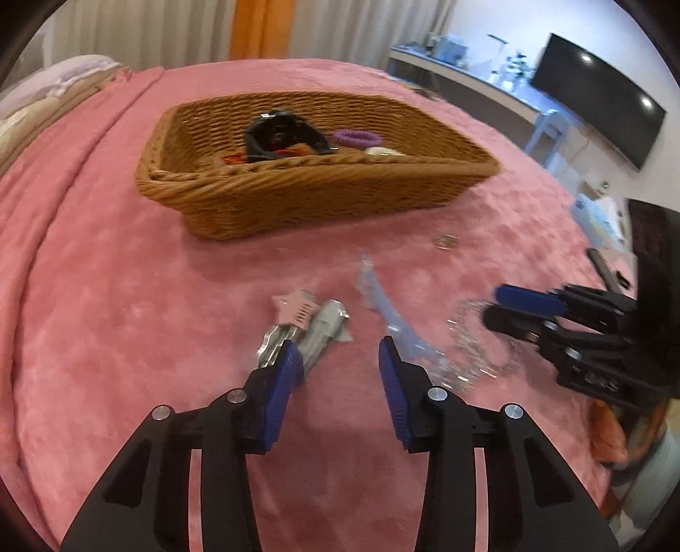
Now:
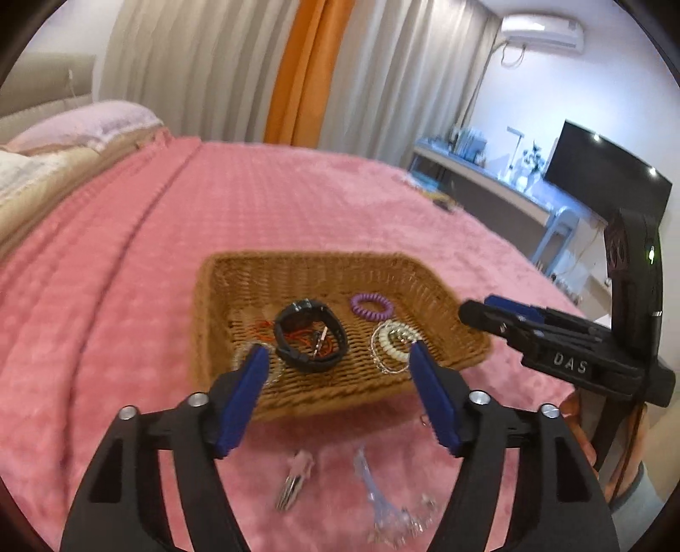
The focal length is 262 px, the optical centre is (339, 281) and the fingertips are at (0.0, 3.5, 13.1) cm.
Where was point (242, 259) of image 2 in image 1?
[208, 103]
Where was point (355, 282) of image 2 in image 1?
[337, 119]
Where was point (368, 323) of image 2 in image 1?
[355, 148]
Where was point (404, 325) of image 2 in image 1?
[396, 151]
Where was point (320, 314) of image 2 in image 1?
[298, 131]
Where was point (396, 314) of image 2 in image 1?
[385, 144]
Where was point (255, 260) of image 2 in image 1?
[223, 103]
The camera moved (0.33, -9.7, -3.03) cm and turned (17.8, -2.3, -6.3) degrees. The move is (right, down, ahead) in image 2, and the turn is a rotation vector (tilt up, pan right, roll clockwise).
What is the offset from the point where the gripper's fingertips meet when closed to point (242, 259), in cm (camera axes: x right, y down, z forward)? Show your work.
Match in image 1: (208, 103)
Lens distortion: too large to triangulate
Depth ≈ 27.4 cm
Right of the camera ≈ -10.7 cm
Down from the camera ≈ -2.4 cm
Offset = (right, down, depth) - fingertips = (-10.7, -2.4, 27.4) - (0.0, 3.5, 13.1) = (-10.7, -5.9, 14.3) cm
Between the fingers? no
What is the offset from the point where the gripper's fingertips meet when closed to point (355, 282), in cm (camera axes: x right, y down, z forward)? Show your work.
Match in image 1: (337, 119)
Lens distortion: too large to triangulate
Depth ≈ 33.8 cm
Right of the camera = (x - centre x) × depth / focal length = (355 - 339) × 33.8 / 262 = 2.1 cm
Down from the camera = (y - centre y) × depth / focal length = (282 - 281) × 33.8 / 262 = 0.1 cm
Offset = (right, down, depth) - fingertips = (2.1, 0.1, 33.8) - (0.0, 3.5, 13.1) = (2.1, -3.4, 20.7) cm
Between the fingers? no
